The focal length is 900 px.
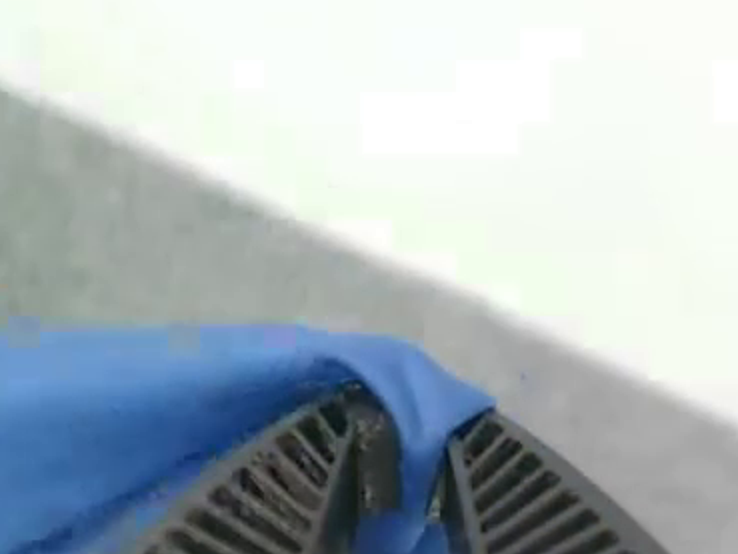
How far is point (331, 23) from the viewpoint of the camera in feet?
1.423

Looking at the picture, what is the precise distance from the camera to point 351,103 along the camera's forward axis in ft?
1.528

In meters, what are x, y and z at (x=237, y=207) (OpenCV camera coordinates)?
(-0.071, -0.038, 0.501)

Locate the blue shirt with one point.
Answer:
(57, 453)

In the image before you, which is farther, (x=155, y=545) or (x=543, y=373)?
(x=543, y=373)

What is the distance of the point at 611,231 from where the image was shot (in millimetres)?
486

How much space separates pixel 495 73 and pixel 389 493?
1.116ft

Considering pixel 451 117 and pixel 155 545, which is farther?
pixel 451 117

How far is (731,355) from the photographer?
0.528 m

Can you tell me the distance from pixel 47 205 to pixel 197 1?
0.125 metres

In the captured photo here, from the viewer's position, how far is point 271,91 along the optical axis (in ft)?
1.545

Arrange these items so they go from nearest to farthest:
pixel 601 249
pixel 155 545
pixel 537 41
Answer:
pixel 155 545
pixel 537 41
pixel 601 249

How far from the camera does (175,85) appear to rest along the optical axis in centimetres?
48.1

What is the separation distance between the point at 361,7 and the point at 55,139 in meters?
0.179

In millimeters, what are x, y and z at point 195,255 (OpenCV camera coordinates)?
(-88, -11, 475)

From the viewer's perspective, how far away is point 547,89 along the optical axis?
43.3 cm

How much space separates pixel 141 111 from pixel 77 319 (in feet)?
0.410

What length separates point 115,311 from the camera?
1.456 ft

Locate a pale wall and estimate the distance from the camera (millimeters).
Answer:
[615, 13], 395 millimeters
